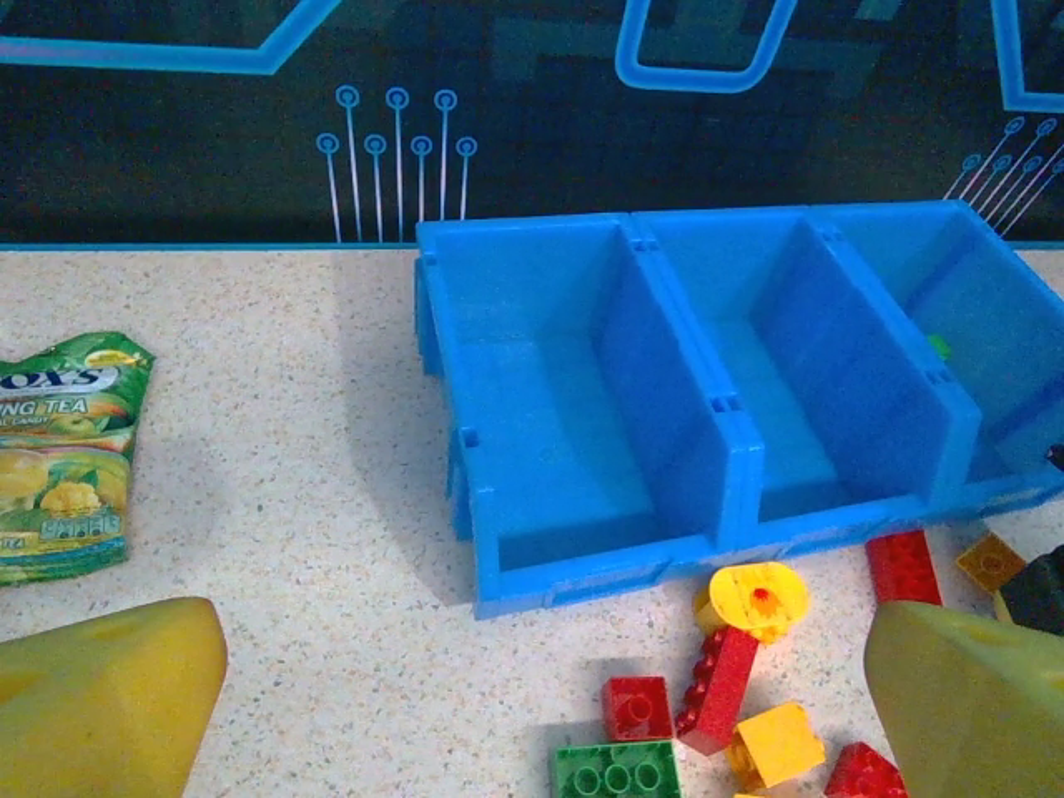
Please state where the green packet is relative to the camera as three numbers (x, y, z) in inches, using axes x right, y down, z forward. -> (-11.5, 0.0, 16.0)
